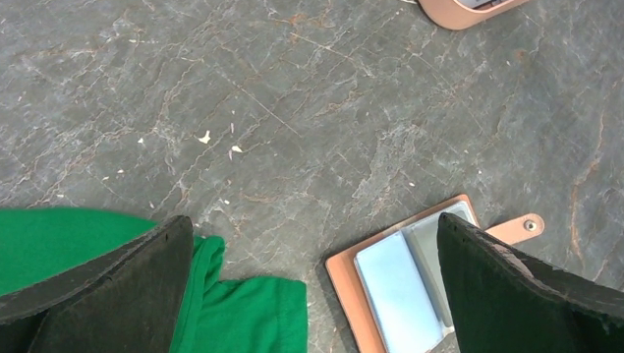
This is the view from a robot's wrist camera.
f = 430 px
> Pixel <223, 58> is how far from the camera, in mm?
344 millimetres
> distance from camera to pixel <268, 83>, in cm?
35.4 centimetres
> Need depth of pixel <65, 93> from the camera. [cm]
30.0 centimetres
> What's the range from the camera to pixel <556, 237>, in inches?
16.9 inches
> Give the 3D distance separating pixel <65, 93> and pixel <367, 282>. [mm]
258 millimetres
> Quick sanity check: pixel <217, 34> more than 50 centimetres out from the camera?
no
